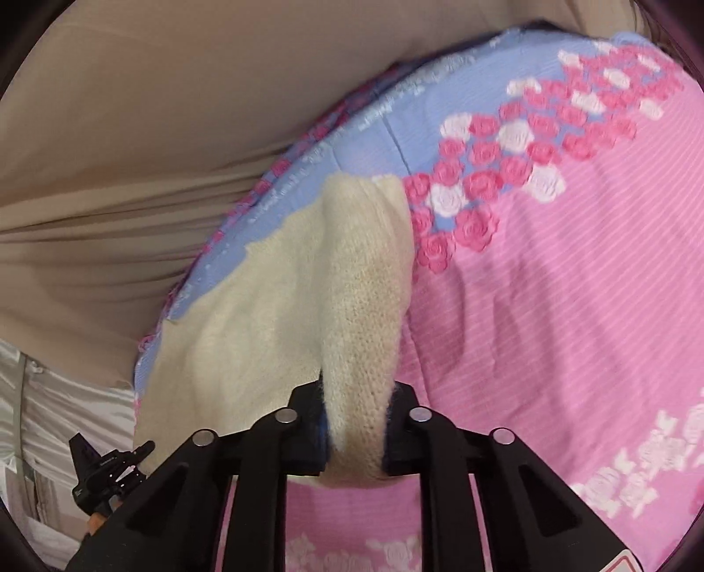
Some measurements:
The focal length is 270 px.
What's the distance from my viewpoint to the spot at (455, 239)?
184 mm
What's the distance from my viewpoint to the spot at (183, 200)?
360 mm
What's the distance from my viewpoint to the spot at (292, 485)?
182 mm
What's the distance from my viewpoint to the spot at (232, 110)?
248 mm
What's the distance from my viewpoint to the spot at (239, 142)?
308 mm
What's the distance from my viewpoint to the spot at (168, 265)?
490 mm
